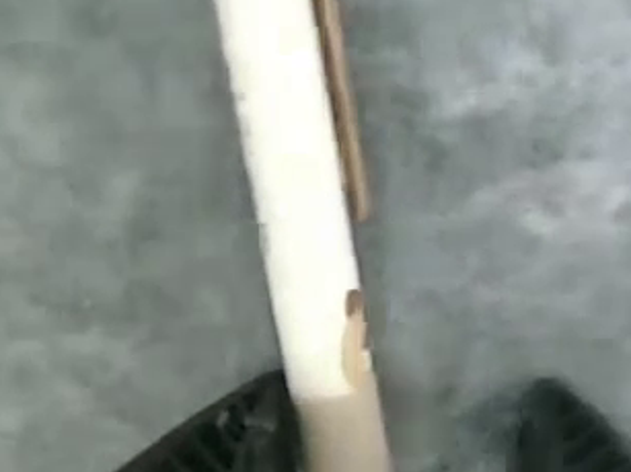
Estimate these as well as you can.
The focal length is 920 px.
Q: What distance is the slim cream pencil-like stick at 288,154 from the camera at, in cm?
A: 10.7 cm.
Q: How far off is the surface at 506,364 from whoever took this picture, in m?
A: 0.119 m, roughly.
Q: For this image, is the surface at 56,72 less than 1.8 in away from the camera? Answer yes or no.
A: No.
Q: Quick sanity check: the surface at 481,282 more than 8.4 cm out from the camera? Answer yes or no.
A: Yes.
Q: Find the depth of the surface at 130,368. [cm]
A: Roughly 12.2 cm.
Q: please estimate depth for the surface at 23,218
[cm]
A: 11.9 cm, roughly.
